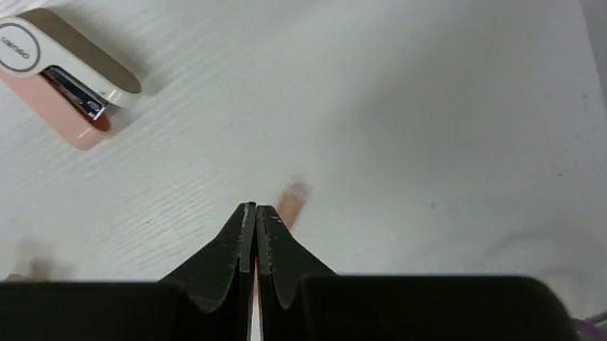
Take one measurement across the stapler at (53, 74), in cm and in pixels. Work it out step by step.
Actual size ≈ 4.0 cm
Opposite edges: (27, 104), (86, 38)
Size in the image = √((86 - 27)² + (104 - 38)²) = 89 px
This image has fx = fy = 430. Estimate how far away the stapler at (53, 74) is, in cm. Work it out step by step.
Depth = focal length · actual size / size in the image = 430 · 4.0 / 89 = 19.3 cm
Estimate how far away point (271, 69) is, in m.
0.212
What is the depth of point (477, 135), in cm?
22.9
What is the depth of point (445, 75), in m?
0.215
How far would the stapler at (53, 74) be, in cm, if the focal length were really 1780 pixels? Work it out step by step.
Depth = focal length · actual size / size in the image = 1780 · 4.0 / 89 = 80.0 cm
